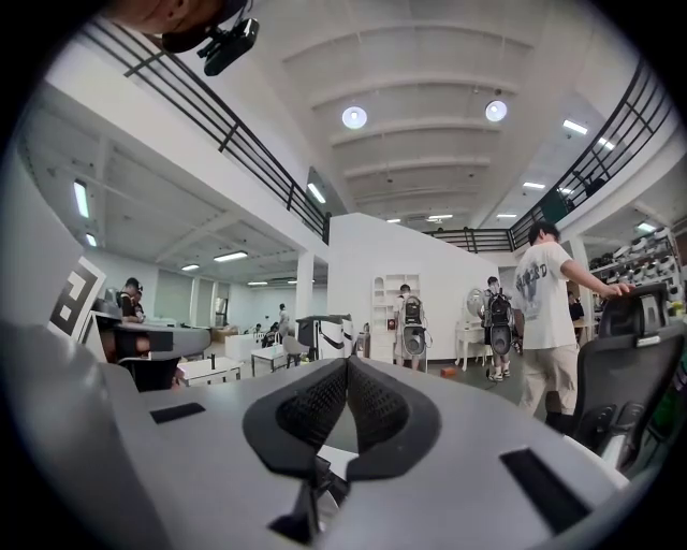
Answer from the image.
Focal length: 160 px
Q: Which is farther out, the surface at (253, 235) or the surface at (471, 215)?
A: The surface at (471, 215) is more distant.
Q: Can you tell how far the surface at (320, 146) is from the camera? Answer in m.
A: 4.01 meters or so.
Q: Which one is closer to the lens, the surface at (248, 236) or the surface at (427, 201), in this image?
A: It's the surface at (248, 236).
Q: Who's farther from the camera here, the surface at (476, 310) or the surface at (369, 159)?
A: The surface at (369, 159), it's more distant.
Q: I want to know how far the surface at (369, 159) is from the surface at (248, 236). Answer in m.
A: Close to 4.75 meters.
